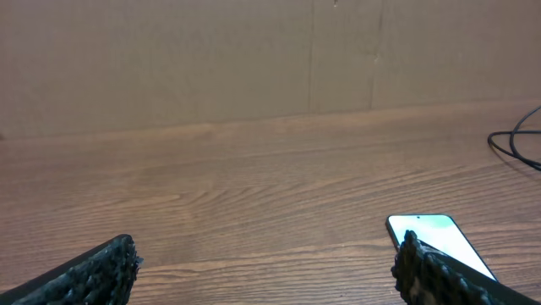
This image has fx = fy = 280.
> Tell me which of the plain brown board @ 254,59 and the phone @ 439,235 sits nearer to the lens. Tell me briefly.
The phone is the nearer one.
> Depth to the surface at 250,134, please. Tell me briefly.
I'd say 556 millimeters.
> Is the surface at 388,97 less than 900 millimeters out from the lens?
yes
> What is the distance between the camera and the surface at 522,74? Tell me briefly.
It's roughly 643 millimeters from the lens.
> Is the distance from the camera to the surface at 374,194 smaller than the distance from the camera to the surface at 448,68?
yes
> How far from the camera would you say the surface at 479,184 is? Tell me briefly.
387 millimeters, roughly.
